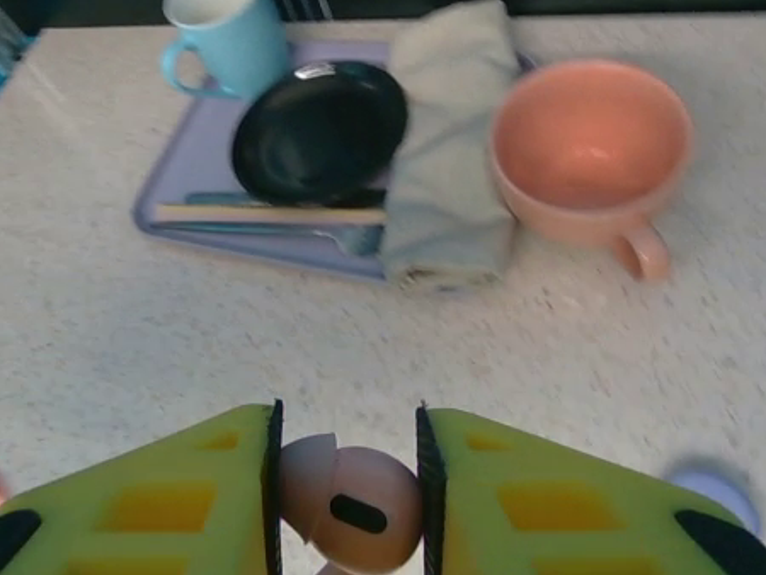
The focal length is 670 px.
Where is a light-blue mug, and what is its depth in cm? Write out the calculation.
Pixel: (222, 9)
Edges: (177, 28), (283, 28)
Span in pixels = 283 - 177 = 106 px
Actual span ~ 8.9 cm
Depth = focal length * actual span / span in pixels = 670 * 8.9 / 106 = 56.3 cm
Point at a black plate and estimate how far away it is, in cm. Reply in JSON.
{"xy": [324, 131], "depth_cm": 54.2}
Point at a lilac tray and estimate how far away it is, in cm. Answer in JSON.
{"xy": [194, 162], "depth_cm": 57.8}
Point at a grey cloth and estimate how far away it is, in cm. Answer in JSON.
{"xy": [451, 60], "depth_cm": 52.2}
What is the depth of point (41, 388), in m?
0.499
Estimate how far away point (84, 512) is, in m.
0.063
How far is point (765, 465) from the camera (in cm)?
34.4
